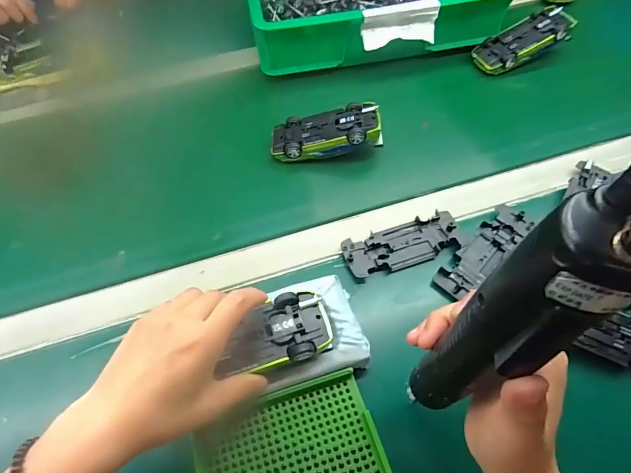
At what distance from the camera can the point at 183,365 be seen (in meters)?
0.234

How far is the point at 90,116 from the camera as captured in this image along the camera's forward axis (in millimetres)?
454

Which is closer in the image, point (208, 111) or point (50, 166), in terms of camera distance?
point (50, 166)

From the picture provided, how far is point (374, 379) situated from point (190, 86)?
1.438 feet

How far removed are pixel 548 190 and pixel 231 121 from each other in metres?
0.399

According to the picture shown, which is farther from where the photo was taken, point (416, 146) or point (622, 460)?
point (416, 146)

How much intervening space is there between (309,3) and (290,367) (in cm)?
50.9

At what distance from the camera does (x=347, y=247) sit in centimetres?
39.7

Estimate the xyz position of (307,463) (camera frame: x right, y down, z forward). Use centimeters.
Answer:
(-0.7, 17.3, 29.2)

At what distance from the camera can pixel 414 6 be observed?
0.512m

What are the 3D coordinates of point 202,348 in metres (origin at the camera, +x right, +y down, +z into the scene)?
(-0.073, 0.072, 0.241)

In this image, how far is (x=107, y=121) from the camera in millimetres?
463

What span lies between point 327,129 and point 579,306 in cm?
35.6

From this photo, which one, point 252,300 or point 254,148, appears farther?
point 254,148

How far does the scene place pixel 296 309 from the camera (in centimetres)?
31.7

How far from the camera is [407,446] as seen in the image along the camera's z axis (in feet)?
1.024

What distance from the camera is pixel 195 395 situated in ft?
0.797

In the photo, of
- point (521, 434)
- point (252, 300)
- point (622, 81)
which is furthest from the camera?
point (622, 81)

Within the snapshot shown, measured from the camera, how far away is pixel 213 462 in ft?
0.952

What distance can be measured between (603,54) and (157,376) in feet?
2.649

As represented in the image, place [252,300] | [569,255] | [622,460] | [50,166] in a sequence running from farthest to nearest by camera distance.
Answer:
[50,166] → [622,460] → [252,300] → [569,255]

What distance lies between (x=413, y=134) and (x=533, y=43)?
21.7cm

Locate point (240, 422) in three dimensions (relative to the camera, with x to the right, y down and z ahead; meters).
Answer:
(-0.061, 0.149, 0.304)
